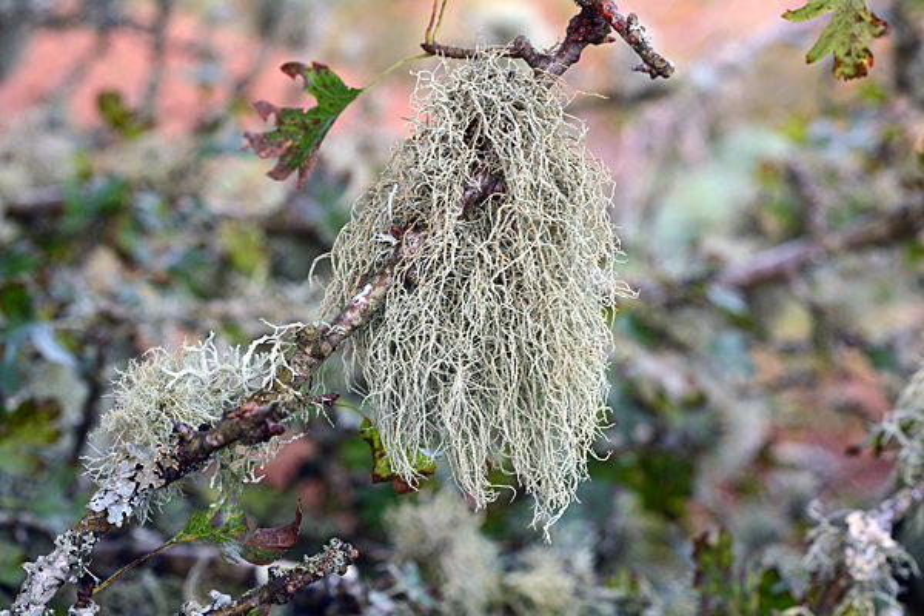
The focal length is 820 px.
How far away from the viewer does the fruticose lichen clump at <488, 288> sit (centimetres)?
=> 18.6
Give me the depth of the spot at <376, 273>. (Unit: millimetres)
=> 191
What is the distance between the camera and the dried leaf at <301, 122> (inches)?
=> 8.1
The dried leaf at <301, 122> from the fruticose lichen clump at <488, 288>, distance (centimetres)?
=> 6.5
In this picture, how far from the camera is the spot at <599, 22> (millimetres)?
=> 190
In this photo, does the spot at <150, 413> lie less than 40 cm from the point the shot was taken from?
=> yes
